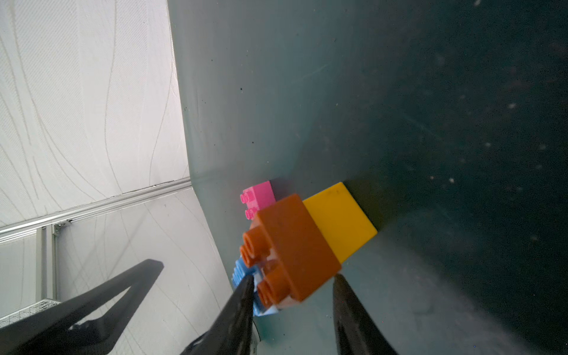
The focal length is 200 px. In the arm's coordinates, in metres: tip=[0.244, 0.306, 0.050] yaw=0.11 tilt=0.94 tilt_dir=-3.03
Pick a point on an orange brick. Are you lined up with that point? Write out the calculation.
Orange brick: at (292, 245)
Spot straight below the gripper: (289, 288)
Error right in the picture: about 0.001 m
Error up in the picture: about 0.026 m
Picture right, in the arm's axes = (cos(yaw), sin(yaw)) = (cos(0.11), sin(0.11)) = (0.994, 0.110)
Picture up, in the arm's axes = (-sin(yaw), cos(yaw)) = (-0.110, 0.994)
Move = error right * picture right + error up * picture up = 0.001 * (0.994, 0.110) + 0.026 * (-0.110, 0.994) = (-0.002, 0.026) m
Target = tip + move = (0.244, 0.306) + (-0.002, 0.026) = (0.242, 0.332) m
Distance to move = sqrt((-0.002)^2 + 0.026^2) = 0.026 m
Lined up (within 0.02 m)? 0.026 >= 0.02, so no
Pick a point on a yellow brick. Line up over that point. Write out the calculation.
Yellow brick: at (338, 221)
Spot straight below the gripper: (289, 288)
Error right in the picture: about 0.000 m
Error up in the picture: about 0.023 m
Picture right, in the arm's axes = (cos(yaw), sin(yaw)) = (cos(0.11), sin(0.11)) = (0.994, 0.110)
Picture up, in the arm's axes = (-sin(yaw), cos(yaw)) = (-0.110, 0.994)
Move = error right * picture right + error up * picture up = 0.000 * (0.994, 0.110) + 0.023 * (-0.110, 0.994) = (-0.003, 0.023) m
Target = tip + move = (0.244, 0.306) + (-0.003, 0.023) = (0.241, 0.329) m
Distance to move = sqrt((-0.003)^2 + 0.023^2) = 0.023 m
Lined up to begin with (within 0.02 m)? 0.023 >= 0.02, so no
